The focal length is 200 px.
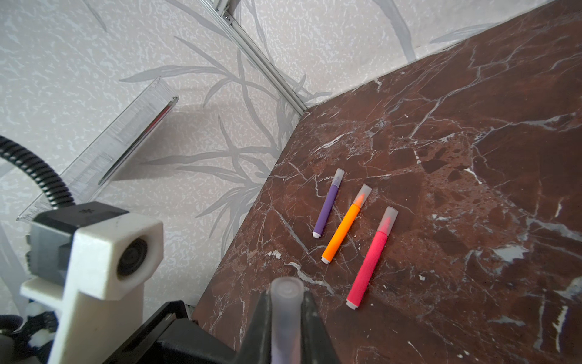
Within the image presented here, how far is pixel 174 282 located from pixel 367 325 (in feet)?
1.790

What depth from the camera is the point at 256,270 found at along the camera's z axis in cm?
44.4

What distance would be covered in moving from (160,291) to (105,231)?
599 mm

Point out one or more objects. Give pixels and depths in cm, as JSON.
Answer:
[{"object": "capped purple pen", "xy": [328, 205], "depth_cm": 38.1}, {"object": "capped pink-red pen", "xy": [371, 262], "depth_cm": 26.5}, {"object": "capped orange pen", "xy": [345, 225], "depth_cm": 32.6}]

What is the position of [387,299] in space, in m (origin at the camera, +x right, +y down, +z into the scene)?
(0.121, 0.127, 0.240)

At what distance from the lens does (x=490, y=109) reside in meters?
0.273

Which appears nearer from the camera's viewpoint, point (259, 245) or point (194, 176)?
point (259, 245)

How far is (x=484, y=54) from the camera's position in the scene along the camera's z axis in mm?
326

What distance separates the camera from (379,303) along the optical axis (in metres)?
0.242

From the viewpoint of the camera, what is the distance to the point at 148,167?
544 millimetres

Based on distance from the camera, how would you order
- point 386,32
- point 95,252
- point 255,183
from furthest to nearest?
point 255,183 > point 386,32 > point 95,252

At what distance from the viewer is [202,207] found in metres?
0.621

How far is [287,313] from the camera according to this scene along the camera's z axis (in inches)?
3.27

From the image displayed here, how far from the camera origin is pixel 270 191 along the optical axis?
59.5 cm

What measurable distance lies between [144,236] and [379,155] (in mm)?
368

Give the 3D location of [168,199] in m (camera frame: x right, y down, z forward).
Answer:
(-0.323, 0.043, 0.572)

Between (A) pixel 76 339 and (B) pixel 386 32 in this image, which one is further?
(B) pixel 386 32

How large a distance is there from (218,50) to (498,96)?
26.39 inches
